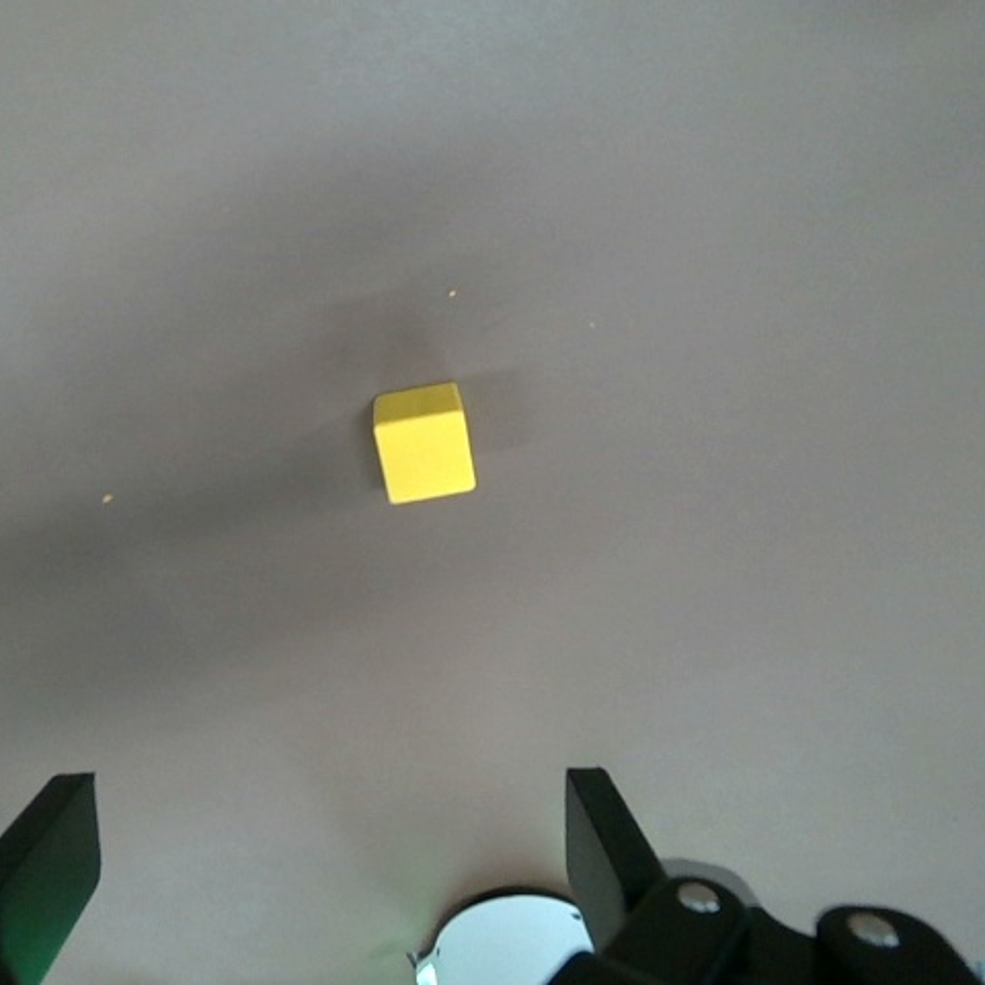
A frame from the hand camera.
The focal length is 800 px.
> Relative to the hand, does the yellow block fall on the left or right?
right
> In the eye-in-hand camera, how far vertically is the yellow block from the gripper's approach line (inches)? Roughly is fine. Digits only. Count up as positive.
2
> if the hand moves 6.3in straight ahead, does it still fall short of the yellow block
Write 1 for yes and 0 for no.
1
